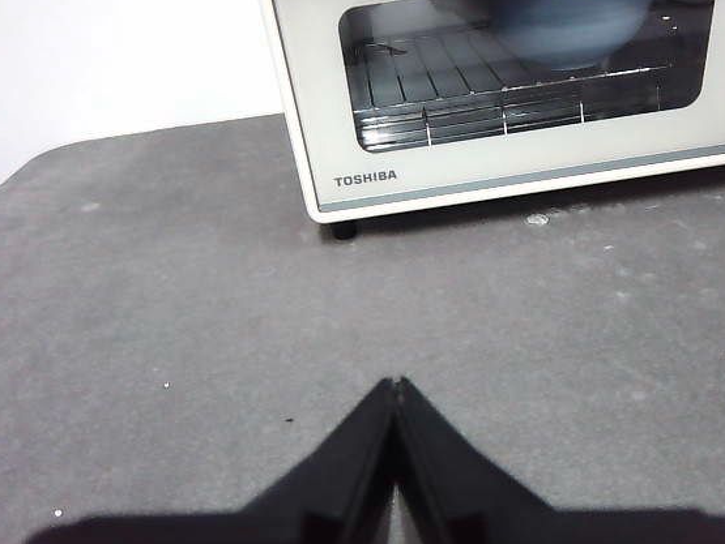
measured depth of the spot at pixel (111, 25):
662 mm.
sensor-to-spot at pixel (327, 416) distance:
287 mm.
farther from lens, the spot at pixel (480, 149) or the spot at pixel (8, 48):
The spot at pixel (8, 48).
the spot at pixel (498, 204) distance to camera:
446 mm.
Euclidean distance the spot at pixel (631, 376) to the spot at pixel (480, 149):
176 mm.
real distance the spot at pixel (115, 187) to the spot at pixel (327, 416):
401 mm.
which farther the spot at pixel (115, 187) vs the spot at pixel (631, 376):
The spot at pixel (115, 187).
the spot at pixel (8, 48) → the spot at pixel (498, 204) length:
571 mm.
